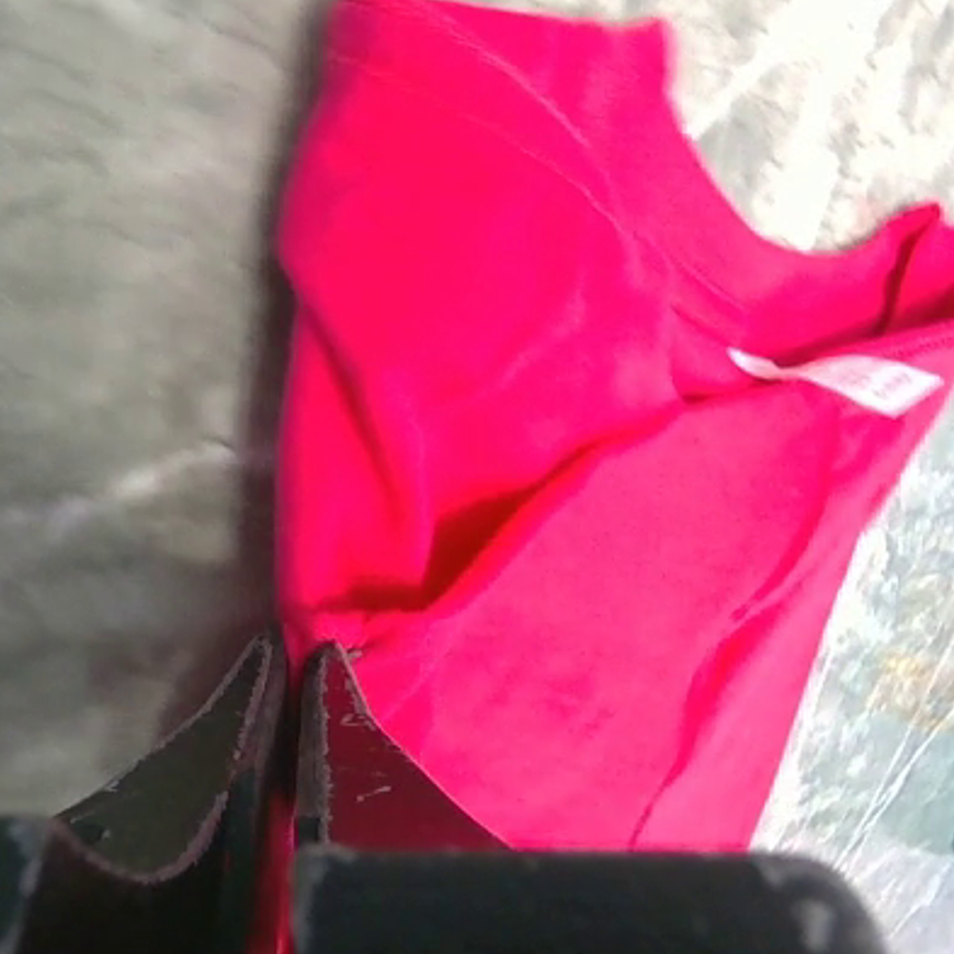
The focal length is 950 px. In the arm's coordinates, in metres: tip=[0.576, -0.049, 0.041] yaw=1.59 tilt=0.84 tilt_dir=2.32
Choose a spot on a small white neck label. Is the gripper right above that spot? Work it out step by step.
Small white neck label: at (884, 384)
Spot straight below the gripper: (227, 616)
Error right in the picture: about 0.150 m
Error up in the picture: about 0.030 m
Picture right, in the arm's axes = (cos(yaw), sin(yaw)) = (cos(1.59), sin(1.59)) = (-0.019, 1.000)
Picture up, in the arm's axes = (-sin(yaw), cos(yaw)) = (-1.000, -0.019)
Move = error right * picture right + error up * picture up = 0.150 * (-0.019, 1.000) + 0.030 * (-1.000, -0.019) = (-0.033, 0.149) m
New position = tip + move = (0.576, -0.049) + (-0.033, 0.149) = (0.543, 0.100) m
Distance to move = sqrt((-0.033)^2 + 0.149^2) = 0.153 m
Lined up (within 0.02 m)? 0.153 >= 0.02, so no
